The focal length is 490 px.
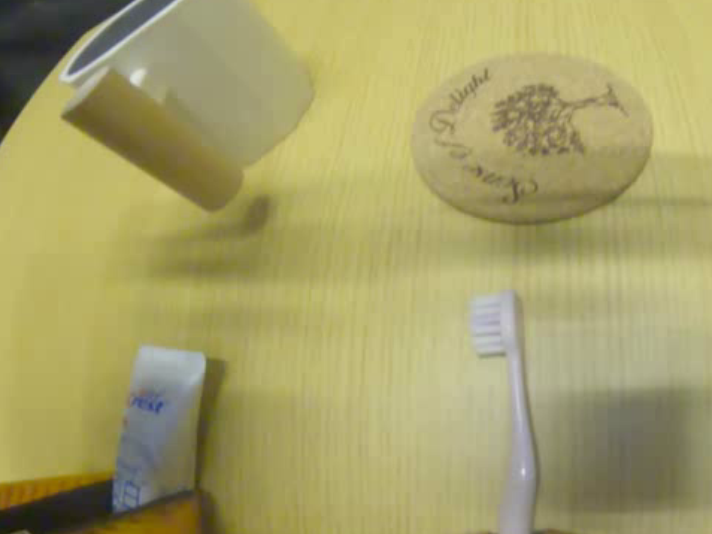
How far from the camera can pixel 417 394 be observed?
0.501 feet

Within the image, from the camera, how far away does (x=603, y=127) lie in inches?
6.36

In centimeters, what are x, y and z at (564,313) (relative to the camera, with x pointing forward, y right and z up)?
(14.3, 6.7, -1.6)

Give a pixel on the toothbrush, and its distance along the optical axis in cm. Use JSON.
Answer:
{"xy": [518, 503], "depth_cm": 12.2}

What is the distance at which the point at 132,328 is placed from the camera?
0.227 meters

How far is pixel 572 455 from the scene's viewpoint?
0.407 feet

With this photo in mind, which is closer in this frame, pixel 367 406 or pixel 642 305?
pixel 642 305

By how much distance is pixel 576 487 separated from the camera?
0.120m

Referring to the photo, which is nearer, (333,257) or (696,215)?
(696,215)

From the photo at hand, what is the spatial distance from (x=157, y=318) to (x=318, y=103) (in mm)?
138

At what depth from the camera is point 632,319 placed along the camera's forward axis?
133 mm

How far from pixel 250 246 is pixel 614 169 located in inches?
5.94

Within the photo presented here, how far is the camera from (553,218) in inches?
6.15

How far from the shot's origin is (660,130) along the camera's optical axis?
0.155 meters

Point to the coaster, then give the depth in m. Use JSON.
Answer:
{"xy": [530, 137], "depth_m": 0.171}

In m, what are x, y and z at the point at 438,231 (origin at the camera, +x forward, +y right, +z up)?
(0.174, 0.029, 0.015)

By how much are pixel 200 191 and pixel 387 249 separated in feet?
0.249

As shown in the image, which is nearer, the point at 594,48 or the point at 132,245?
the point at 594,48

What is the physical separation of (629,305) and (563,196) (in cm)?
5.0
